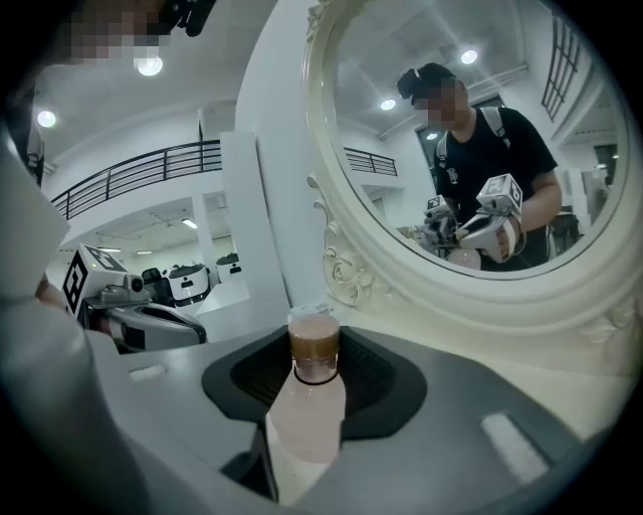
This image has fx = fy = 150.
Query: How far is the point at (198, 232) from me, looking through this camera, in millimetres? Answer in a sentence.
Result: In camera coordinates, the point at (198, 232) has a depth of 2349 mm.
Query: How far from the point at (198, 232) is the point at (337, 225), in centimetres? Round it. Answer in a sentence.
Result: Going straight from the point at (337, 225) to the point at (198, 232) covers 308 cm.
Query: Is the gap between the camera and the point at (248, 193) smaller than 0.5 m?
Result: nope
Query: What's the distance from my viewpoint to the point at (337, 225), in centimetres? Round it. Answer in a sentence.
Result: The point at (337, 225) appears at a camera distance of 30 cm.
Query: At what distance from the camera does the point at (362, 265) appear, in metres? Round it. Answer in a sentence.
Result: The point at (362, 265) is at a depth of 0.27 m.
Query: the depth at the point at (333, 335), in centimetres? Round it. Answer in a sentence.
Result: The depth of the point at (333, 335) is 9 cm.
